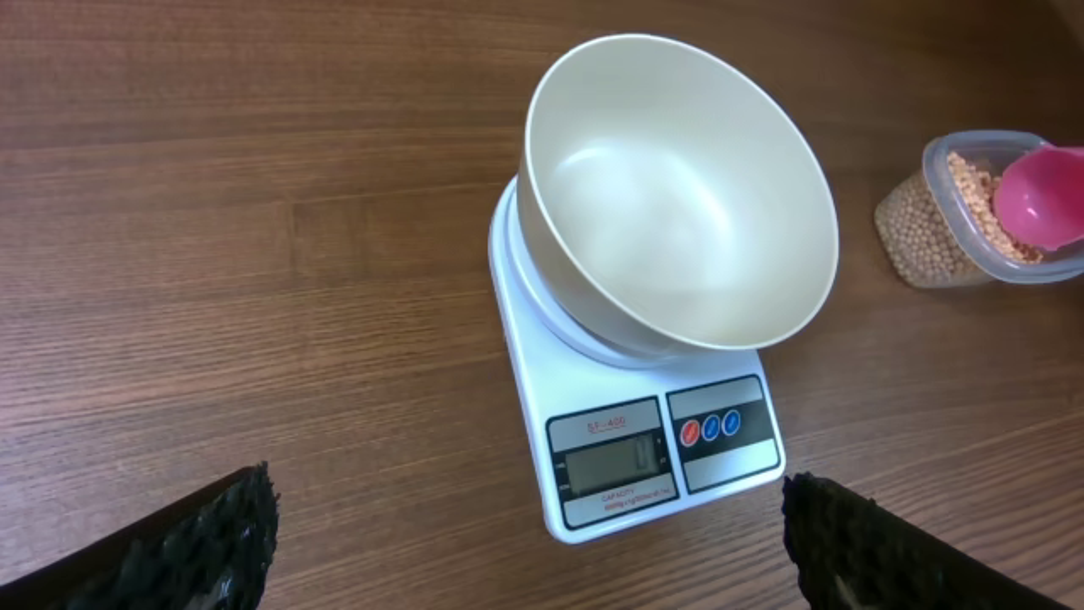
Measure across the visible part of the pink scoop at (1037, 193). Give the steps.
True size ≈ 7.1 cm
Edge pixels: (1037, 148), (1037, 248)
Size in pixels = 248 - 148 = 100 px
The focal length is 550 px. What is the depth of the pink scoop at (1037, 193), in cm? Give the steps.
Distance from the camera = focal length * true size / size in pixels = 550 * 7.1 / 100 = 39.0 cm
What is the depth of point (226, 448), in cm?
24.6
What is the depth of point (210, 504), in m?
0.08
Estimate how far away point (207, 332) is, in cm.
26.0
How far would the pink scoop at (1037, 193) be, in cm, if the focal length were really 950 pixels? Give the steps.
Distance from the camera = focal length * true size / size in pixels = 950 * 7.1 / 100 = 67.5 cm
